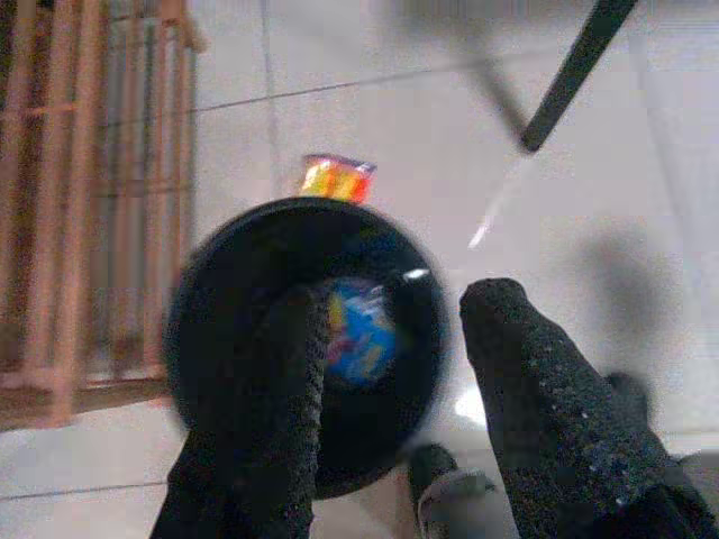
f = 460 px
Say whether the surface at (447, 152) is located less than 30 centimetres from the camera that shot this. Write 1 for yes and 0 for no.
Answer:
0
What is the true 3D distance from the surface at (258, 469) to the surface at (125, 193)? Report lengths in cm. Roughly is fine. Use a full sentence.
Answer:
The 3D distance between the surface at (258, 469) and the surface at (125, 193) comes to 66 centimetres.
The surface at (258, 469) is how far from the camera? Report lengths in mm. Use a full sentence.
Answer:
From the viewpoint of this photo, the surface at (258, 469) is 62 millimetres away.
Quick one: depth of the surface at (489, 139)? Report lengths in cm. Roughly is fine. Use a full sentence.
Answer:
The camera is separated from the surface at (489, 139) by 64 centimetres.
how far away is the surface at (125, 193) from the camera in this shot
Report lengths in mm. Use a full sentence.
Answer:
The camera is separated from the surface at (125, 193) by 624 millimetres.
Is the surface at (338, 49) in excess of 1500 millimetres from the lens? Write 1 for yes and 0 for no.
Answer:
0
